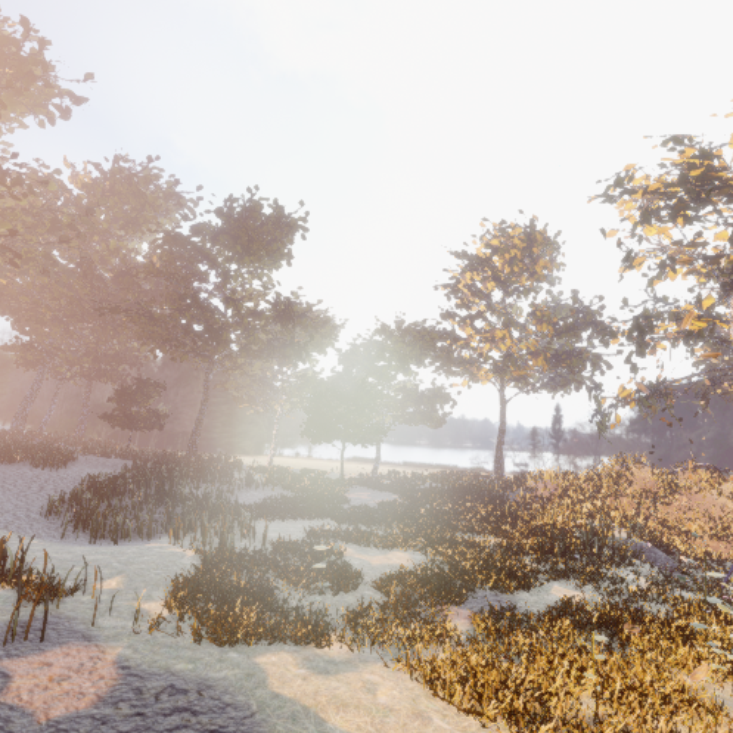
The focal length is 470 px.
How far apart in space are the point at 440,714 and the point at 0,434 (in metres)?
57.1

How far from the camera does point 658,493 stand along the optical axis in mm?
36407

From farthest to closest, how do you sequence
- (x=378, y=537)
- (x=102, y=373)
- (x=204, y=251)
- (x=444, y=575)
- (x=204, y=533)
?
(x=102, y=373), (x=204, y=251), (x=378, y=537), (x=204, y=533), (x=444, y=575)

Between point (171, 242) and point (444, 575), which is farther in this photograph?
point (171, 242)

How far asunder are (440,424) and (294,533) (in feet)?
127

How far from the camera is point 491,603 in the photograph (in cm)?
1509

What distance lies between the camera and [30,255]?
127 feet

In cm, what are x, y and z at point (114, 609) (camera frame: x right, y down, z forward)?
(-608, 579, 1184)

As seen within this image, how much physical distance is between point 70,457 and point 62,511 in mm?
18155

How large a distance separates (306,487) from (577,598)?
22.3m

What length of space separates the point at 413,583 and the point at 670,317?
130ft

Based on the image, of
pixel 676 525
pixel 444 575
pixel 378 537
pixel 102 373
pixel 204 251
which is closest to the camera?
pixel 444 575

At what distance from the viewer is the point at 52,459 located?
1442 inches

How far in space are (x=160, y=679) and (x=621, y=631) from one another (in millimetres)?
11197

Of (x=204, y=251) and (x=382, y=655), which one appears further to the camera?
(x=204, y=251)

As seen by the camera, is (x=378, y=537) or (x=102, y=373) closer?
(x=378, y=537)

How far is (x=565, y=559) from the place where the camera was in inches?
790

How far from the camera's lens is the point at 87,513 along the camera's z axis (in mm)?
21852

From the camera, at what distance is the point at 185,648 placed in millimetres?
10310

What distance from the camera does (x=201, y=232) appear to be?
140 ft

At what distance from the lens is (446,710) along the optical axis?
29.6ft

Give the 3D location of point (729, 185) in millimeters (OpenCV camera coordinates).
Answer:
(20640, -10402, 26294)

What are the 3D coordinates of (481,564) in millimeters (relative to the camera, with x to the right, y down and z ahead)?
(4140, 7035, 17754)
